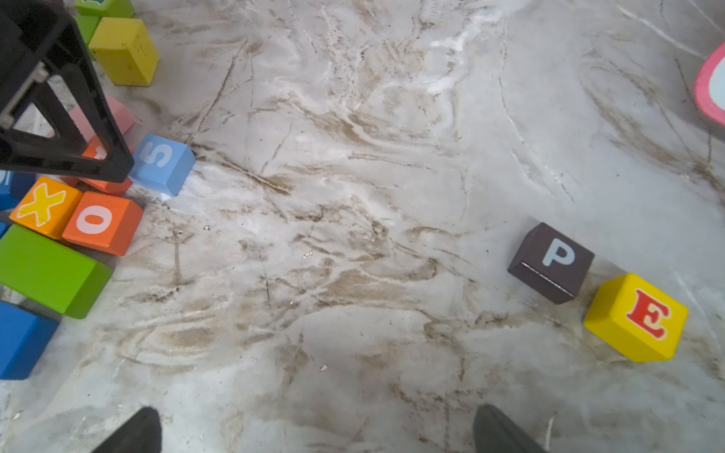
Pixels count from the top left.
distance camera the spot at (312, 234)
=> Somewhere near 192 millimeters.
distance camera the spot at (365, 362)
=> Somewhere near 166 millimeters.
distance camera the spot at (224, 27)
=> Somewhere near 257 millimeters.
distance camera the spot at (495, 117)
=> Somewhere near 244 millimeters.
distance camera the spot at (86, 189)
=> Somewhere near 186 millimeters.
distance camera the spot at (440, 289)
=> Somewhere near 187 millimeters.
